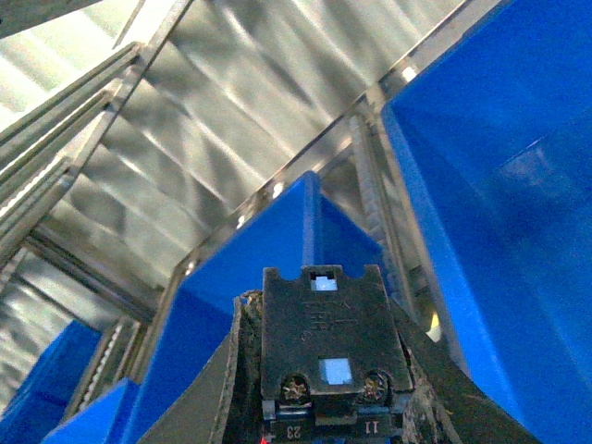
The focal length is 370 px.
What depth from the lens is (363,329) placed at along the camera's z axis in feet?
0.261

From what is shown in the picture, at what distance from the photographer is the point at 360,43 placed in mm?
916

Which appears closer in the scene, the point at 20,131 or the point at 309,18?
the point at 20,131

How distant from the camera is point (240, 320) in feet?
0.268

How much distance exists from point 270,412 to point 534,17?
0.454m

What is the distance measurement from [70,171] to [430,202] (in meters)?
1.208

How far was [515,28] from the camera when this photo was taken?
1.227 ft

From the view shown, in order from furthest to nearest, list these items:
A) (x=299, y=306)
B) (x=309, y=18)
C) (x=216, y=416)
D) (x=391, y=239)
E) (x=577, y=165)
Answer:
1. (x=309, y=18)
2. (x=391, y=239)
3. (x=577, y=165)
4. (x=299, y=306)
5. (x=216, y=416)

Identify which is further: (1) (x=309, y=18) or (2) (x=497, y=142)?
(1) (x=309, y=18)

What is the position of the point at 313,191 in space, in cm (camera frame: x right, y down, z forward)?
(2.4, -4.6, 49.9)

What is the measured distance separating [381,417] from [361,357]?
13 millimetres

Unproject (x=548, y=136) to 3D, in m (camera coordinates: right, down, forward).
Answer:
(0.311, -0.111, 0.450)

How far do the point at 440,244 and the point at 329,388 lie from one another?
225mm

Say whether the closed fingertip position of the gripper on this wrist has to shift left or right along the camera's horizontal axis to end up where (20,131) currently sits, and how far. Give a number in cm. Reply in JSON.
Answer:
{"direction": "left", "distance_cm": 42.1}

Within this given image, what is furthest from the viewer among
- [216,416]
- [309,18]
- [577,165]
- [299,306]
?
[309,18]

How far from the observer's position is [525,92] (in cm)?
41.7

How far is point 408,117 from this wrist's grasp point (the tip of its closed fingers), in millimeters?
407

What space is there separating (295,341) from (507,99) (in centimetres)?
46.0

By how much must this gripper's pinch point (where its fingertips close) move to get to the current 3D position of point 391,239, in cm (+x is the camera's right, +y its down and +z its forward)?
(14.0, -0.3, 46.5)

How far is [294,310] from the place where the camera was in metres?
0.083

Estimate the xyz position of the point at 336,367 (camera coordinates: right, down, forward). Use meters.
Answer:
(0.008, 0.028, 0.073)

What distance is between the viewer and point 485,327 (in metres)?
0.210

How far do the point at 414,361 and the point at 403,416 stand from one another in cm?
1.5

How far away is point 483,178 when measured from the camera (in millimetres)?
488

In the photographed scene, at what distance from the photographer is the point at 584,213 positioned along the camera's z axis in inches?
15.16

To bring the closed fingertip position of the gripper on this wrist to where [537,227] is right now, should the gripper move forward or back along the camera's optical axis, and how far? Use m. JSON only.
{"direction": "forward", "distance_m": 0.313}
